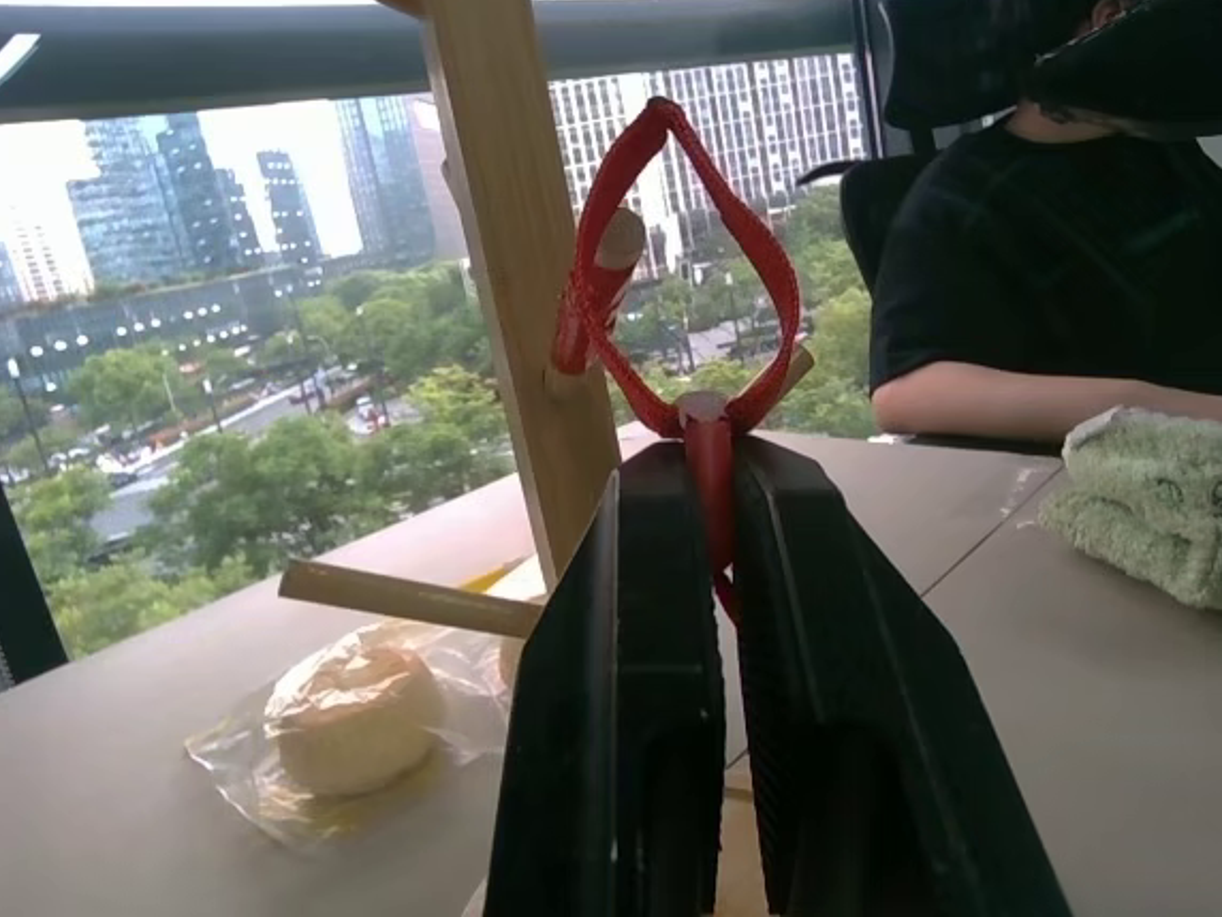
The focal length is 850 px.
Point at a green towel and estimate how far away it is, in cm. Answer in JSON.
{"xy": [1199, 503], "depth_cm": 33.9}
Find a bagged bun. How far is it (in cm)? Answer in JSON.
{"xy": [345, 712], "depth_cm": 33.8}
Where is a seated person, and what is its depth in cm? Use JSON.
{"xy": [1054, 255], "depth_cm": 85.9}
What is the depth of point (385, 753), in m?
0.34
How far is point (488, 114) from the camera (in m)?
0.16
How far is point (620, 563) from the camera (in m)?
0.07
